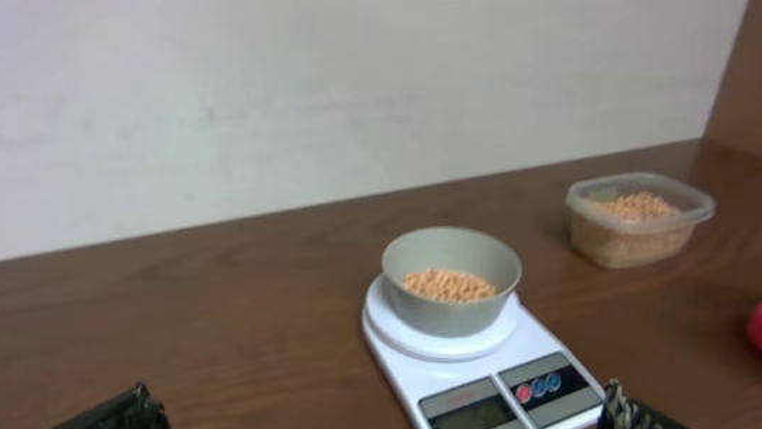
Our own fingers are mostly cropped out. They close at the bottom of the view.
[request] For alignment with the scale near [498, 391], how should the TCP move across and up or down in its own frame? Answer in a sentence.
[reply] You'd move 9.0 cm right and 18.2 cm down.
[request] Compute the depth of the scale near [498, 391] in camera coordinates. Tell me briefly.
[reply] Estimated at 36.2 cm.
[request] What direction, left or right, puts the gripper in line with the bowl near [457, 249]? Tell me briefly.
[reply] Should be right.
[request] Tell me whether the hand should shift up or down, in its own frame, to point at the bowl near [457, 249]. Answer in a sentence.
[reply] Move down.
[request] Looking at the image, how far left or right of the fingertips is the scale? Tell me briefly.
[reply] Just about 9.0 cm right.
